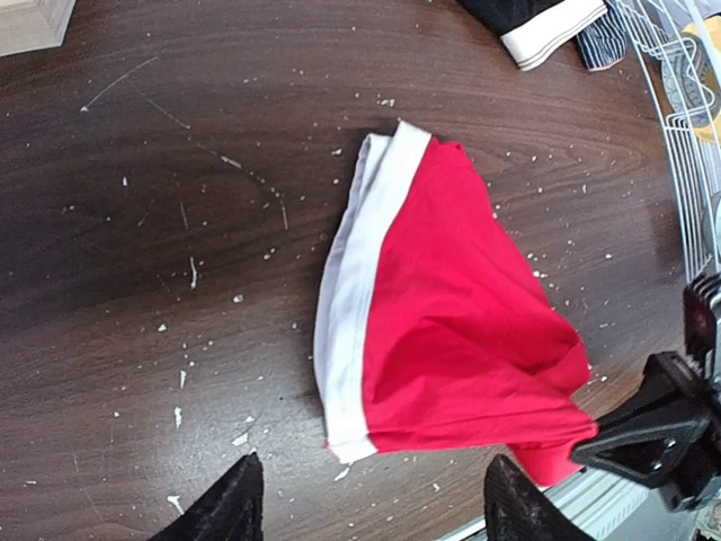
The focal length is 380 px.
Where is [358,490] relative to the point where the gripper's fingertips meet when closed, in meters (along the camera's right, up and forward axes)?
(-0.009, -0.083, 0.127)

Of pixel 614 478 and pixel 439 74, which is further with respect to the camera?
pixel 614 478

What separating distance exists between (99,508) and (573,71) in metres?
0.516

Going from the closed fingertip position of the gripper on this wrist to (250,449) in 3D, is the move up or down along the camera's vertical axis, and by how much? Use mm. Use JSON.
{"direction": "down", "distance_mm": 44}

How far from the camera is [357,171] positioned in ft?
0.694

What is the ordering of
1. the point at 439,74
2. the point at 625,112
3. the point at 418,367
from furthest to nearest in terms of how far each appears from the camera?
the point at 625,112 > the point at 439,74 > the point at 418,367

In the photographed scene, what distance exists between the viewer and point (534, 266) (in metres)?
0.269

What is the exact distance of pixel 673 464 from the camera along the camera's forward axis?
16.4 cm

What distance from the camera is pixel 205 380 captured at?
0.614 ft

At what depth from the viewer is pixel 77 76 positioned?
0.153 meters

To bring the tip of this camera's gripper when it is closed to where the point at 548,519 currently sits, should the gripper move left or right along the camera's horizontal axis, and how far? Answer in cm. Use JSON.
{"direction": "right", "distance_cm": 3.4}

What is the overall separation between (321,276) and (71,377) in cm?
15.6

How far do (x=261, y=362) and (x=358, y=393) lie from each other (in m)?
0.056

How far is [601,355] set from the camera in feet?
1.001

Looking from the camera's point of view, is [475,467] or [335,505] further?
[475,467]

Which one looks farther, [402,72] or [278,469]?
[402,72]

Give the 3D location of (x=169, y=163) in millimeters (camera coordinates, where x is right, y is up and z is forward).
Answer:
(-109, 63, 178)

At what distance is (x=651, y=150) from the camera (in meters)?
0.348

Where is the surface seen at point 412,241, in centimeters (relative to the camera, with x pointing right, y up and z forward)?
(2.4, 2.3, 21.5)

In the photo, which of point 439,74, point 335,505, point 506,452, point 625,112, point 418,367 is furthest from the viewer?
point 625,112

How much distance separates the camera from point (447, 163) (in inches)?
8.70

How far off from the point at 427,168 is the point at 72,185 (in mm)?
205

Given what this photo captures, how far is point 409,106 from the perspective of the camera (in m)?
0.229

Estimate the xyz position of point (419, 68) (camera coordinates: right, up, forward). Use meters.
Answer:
(0.033, 0.147, 0.232)

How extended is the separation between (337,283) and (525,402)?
0.118m

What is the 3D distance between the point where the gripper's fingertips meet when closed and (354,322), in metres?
0.110

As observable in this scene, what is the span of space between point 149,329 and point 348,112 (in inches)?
6.67
